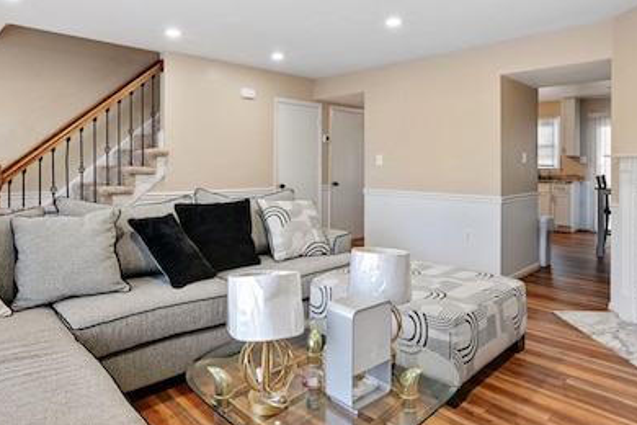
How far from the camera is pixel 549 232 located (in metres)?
5.05

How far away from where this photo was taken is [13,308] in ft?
6.66

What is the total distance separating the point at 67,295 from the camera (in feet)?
6.92

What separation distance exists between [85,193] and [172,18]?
7.19ft

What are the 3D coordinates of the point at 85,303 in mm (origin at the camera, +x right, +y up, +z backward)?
(-1099, -422, -2060)

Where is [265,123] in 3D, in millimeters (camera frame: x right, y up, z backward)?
(-648, 1084, -5229)

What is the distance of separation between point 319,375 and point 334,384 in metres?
0.13

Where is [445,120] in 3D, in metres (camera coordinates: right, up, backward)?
(1.29, 0.96, -4.51)

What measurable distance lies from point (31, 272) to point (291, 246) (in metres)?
1.60

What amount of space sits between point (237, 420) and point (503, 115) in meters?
3.75

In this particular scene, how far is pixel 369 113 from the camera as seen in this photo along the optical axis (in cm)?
520

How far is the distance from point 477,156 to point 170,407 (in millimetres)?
3457

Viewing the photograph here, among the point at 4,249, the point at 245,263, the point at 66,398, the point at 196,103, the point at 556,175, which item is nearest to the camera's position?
the point at 66,398

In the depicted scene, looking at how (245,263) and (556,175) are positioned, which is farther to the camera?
(556,175)

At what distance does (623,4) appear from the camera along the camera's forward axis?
3.11 meters

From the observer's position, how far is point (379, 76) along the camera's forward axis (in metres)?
5.09

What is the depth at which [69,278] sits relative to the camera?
211 cm

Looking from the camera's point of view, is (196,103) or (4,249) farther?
(196,103)

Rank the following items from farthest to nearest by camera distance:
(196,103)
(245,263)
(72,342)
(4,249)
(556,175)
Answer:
(556,175) → (196,103) → (245,263) → (4,249) → (72,342)

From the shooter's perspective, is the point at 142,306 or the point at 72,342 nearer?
the point at 72,342

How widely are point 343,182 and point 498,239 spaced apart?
260 cm

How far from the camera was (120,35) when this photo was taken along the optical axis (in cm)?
382

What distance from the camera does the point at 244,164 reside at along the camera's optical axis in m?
5.05
